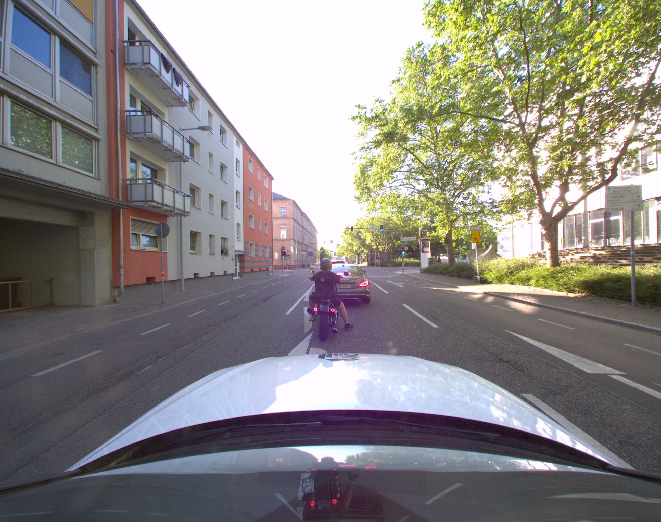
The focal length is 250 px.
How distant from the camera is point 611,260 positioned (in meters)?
14.2

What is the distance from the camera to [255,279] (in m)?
21.6

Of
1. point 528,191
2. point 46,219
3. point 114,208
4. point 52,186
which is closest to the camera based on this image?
point 52,186

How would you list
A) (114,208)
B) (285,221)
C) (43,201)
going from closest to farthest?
(43,201), (114,208), (285,221)

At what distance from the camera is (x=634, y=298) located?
292 inches

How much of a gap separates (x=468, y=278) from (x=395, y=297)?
31.4 ft

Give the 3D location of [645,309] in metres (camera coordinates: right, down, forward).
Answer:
(8.54, 1.34, 6.80)

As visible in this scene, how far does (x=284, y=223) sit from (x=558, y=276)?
43.8 m

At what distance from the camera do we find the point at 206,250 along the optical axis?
16.0 metres

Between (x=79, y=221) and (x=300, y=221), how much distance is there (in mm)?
50457

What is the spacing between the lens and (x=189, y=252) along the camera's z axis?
14105mm

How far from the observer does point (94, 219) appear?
8.88m

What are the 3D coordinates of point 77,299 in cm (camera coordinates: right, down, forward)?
(-945, 145, 906)

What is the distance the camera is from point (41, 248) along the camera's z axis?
9.09 metres

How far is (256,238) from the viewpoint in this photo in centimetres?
2576

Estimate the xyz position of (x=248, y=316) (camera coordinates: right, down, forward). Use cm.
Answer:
(-252, 164, 717)

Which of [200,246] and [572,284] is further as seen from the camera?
[200,246]

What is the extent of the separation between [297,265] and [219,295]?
40.5 m

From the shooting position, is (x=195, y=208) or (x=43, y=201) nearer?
(x=43, y=201)

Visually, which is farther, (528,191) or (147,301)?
(528,191)

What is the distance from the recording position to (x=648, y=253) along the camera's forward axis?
1329 centimetres

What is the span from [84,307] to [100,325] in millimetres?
3065

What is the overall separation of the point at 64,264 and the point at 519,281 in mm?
19064
